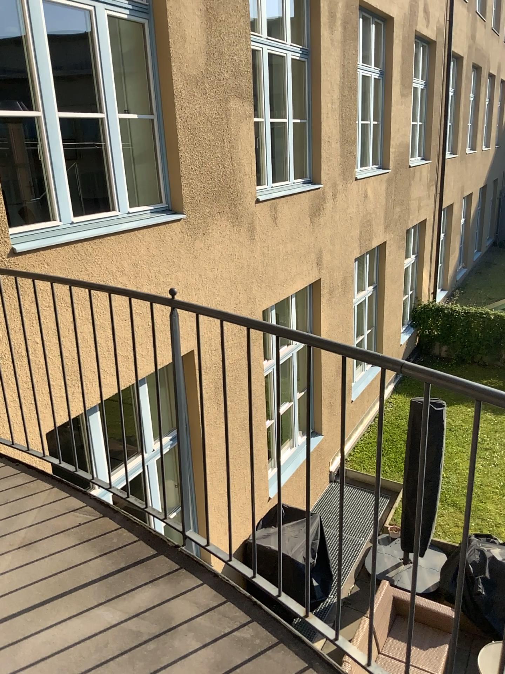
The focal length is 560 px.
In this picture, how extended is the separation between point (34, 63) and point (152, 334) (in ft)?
6.56

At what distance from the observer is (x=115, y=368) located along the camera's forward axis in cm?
408

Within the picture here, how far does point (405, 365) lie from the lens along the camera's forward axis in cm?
131

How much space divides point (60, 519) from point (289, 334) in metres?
1.51

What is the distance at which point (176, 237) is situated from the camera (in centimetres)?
471

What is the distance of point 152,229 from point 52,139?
41.2 inches

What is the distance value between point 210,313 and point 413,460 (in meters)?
0.75

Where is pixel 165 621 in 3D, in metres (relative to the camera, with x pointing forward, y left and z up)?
(1.90, 0.30, -0.97)

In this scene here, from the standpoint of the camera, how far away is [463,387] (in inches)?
48.2

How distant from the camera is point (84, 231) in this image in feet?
13.7

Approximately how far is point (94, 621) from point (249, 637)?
1.79ft

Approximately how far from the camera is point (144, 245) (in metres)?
4.61

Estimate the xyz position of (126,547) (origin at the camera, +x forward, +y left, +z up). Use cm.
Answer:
(227, 52, -86)

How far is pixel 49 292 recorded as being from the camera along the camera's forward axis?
377 cm

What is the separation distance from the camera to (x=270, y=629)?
1845mm

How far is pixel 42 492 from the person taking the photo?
2662 millimetres

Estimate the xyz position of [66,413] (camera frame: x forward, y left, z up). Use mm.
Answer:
(4027, 1352, -564)
